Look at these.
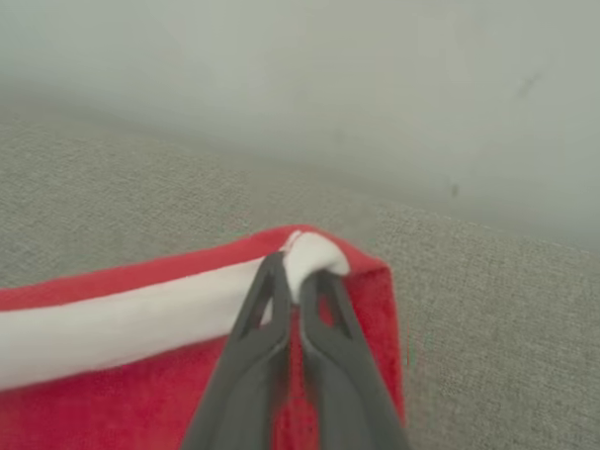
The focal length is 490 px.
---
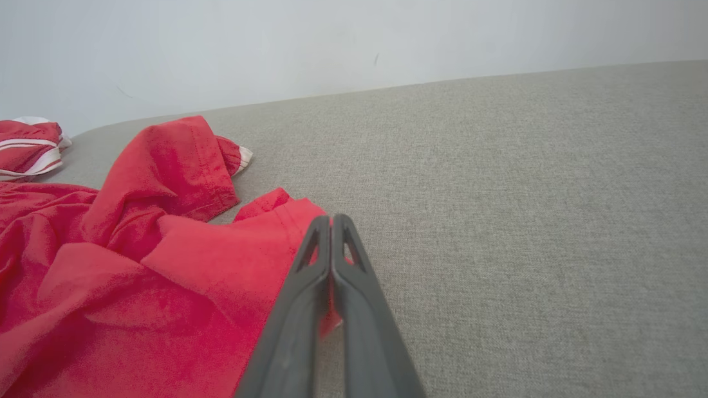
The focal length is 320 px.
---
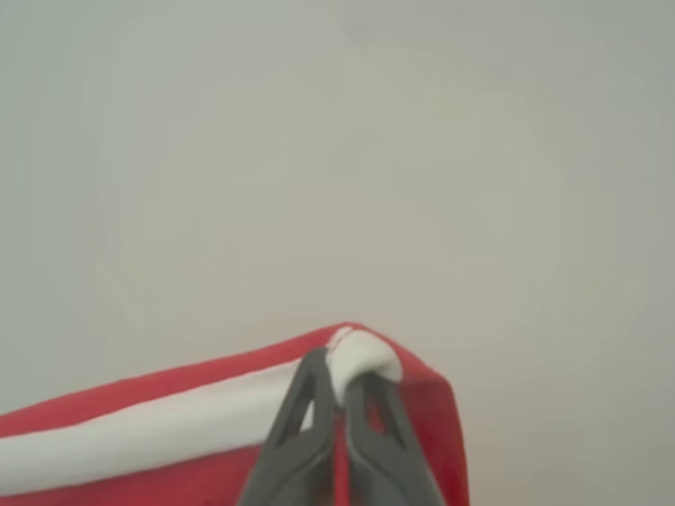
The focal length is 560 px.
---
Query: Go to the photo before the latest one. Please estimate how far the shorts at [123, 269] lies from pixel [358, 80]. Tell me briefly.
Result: ~52.4 cm
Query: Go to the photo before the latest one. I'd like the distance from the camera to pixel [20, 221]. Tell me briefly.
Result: Maybe 20.2 cm.
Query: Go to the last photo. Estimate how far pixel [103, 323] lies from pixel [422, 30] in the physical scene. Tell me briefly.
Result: roughly 32.9 cm
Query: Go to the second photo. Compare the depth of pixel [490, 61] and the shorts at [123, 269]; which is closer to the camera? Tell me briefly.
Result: The shorts at [123, 269].
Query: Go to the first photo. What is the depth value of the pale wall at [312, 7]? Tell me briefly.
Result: Roughly 32.0 cm from the viewpoint.
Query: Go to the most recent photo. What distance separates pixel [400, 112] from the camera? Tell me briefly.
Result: That's 38.3 cm.
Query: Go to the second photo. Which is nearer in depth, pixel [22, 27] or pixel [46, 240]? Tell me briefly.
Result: Pixel [46, 240] is closest.
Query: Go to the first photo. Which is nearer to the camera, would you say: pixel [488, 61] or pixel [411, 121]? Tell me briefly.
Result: Should be pixel [488, 61].
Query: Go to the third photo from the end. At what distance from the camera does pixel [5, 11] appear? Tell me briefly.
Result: 46.2 cm from the camera.
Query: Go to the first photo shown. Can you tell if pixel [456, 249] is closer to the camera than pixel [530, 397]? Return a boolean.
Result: false
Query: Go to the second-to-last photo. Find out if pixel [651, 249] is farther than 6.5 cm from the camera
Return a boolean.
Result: true
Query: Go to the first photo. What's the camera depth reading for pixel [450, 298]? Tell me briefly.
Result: It's roughly 16.0 cm from the lens.
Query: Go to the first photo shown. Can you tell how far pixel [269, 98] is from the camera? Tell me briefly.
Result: I'd estimate 38.3 cm.
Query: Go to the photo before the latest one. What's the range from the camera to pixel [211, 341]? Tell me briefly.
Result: 15.4 cm, roughly.
